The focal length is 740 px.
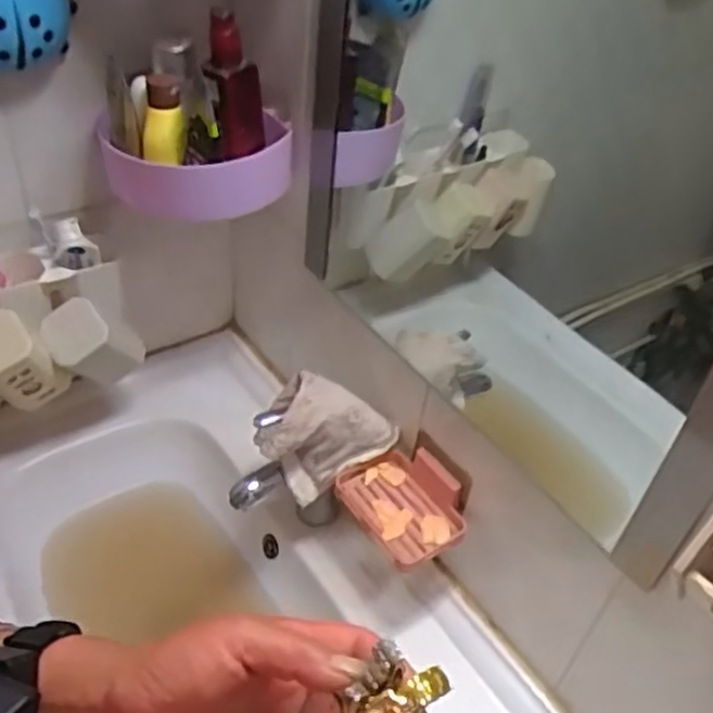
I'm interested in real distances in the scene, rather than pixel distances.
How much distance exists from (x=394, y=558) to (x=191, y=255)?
398 millimetres

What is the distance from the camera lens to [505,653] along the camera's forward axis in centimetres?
74.8

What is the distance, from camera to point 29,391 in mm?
767

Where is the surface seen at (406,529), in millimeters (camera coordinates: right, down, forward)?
(51, 177, 758)

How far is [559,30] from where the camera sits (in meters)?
1.128

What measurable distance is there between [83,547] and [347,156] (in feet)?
1.787

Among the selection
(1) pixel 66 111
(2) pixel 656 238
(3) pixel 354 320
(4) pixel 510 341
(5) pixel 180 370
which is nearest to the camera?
(1) pixel 66 111

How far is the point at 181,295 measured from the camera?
2.883 ft

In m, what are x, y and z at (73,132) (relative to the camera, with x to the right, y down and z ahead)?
(-0.292, -0.231, 0.769)

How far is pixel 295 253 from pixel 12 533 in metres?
0.465

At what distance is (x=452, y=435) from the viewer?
73.9 cm

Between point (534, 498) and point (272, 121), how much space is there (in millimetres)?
471

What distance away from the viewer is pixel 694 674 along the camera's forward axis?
65.7cm

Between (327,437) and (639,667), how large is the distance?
365mm

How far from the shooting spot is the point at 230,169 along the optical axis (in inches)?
27.45

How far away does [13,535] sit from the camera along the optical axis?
2.850ft

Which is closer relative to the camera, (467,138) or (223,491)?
(223,491)

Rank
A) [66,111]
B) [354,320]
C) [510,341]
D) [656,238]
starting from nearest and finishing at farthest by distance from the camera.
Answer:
[66,111] < [354,320] < [510,341] < [656,238]

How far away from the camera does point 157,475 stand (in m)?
0.914

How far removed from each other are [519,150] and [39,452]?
0.821 meters

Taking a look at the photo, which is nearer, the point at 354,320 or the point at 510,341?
the point at 354,320

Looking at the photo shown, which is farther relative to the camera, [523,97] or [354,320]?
[523,97]

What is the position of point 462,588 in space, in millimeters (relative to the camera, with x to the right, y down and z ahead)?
(115, 252, 803)
